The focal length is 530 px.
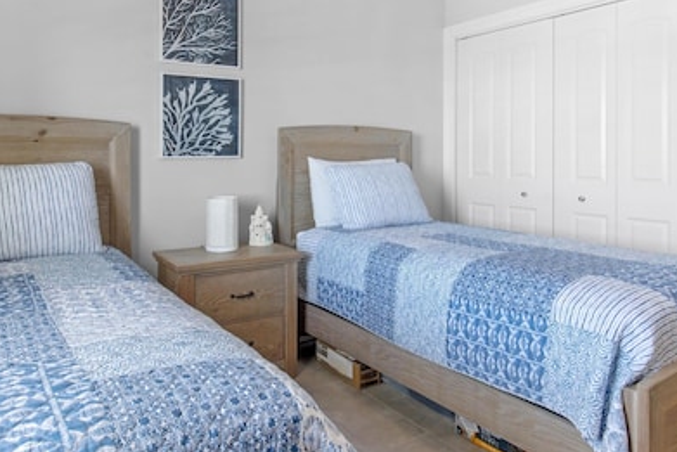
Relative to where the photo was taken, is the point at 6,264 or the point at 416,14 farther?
the point at 416,14

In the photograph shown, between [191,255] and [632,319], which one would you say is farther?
[191,255]

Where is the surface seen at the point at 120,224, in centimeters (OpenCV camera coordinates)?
(-104, -1, 246)

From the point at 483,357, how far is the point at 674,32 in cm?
199

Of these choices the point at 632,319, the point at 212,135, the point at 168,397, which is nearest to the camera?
the point at 168,397

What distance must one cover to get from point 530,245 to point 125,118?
1.99 metres

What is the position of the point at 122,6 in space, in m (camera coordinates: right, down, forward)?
(-1.06, -1.08, 2.46)

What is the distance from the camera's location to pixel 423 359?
2141 mm

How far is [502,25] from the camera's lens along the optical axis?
133 inches

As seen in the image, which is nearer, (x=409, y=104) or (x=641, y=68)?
(x=641, y=68)

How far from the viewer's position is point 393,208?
2.97 meters

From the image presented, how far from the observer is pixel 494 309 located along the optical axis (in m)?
1.83

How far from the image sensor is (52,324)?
1.19 meters

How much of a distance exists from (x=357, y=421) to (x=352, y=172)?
129 cm

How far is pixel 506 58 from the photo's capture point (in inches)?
135

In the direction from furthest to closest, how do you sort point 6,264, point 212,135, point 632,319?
point 212,135, point 6,264, point 632,319

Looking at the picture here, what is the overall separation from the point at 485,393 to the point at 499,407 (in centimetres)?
6

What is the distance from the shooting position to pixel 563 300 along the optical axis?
1666 mm

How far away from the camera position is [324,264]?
2679mm

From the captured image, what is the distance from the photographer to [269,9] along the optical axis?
9.61ft

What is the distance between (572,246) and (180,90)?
2000 mm

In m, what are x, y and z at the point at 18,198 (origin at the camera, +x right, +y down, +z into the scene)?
(-1.23, -0.11, 1.95)

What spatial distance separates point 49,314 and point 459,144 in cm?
307
